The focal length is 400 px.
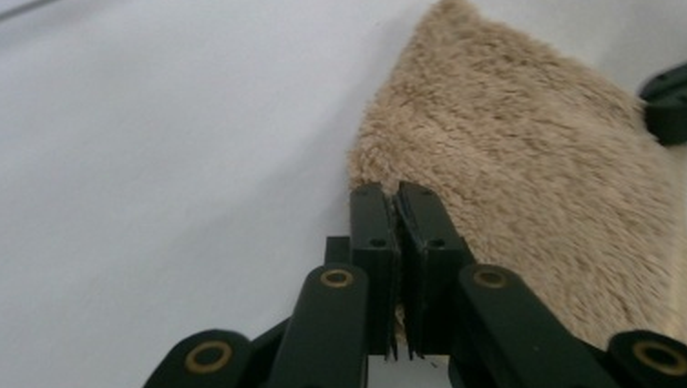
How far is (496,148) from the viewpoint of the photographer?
0.484 ft

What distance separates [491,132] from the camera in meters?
0.152

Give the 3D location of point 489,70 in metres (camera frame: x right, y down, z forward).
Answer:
(0.062, -0.052, 0.165)

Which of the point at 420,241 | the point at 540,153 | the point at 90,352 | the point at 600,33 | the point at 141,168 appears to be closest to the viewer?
the point at 420,241

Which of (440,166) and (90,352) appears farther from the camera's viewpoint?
(440,166)

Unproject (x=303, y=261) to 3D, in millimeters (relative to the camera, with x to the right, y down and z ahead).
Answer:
(-13, 21, 126)

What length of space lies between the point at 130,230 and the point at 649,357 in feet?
0.414

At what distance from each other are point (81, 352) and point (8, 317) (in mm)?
21

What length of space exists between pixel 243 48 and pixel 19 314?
4.31 inches

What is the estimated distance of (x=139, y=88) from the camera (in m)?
0.137

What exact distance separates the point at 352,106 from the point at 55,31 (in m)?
0.107

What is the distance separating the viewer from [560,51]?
174 mm

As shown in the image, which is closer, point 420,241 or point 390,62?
point 420,241

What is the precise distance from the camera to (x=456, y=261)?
7.7 centimetres

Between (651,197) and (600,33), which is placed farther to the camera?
(600,33)

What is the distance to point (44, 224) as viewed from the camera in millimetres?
116

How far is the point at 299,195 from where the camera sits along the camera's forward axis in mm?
133

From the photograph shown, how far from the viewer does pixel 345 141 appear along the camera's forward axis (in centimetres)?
14.1

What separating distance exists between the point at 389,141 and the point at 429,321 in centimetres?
6.8

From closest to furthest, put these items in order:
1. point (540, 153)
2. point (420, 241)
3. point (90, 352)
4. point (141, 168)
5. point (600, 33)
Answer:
point (420, 241)
point (90, 352)
point (141, 168)
point (540, 153)
point (600, 33)

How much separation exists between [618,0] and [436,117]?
143 millimetres

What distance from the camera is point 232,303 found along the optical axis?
117mm

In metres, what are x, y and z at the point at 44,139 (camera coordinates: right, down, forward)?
(-0.094, -0.017, 0.125)
